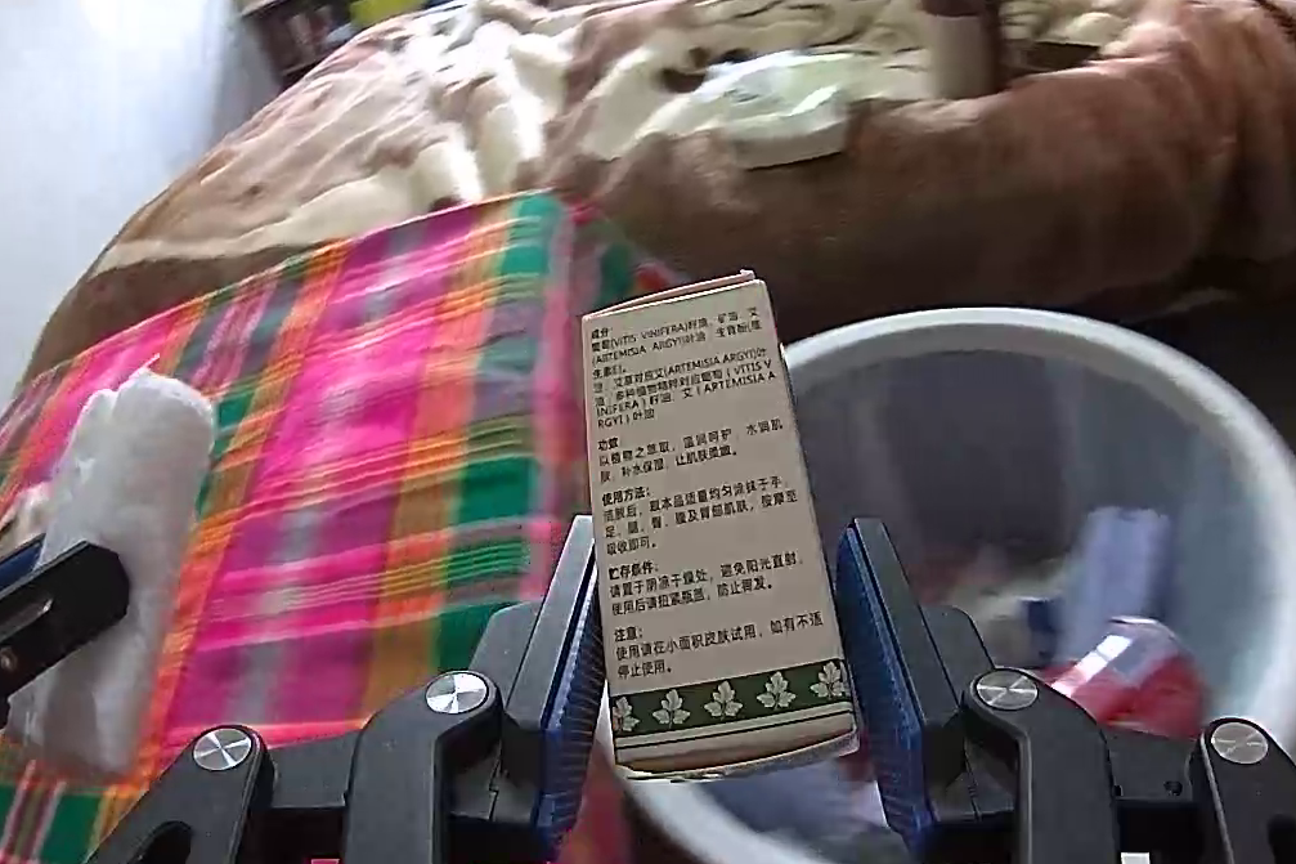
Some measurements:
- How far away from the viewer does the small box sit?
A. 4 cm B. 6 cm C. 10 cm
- C.
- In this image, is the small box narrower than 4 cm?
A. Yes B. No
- A.
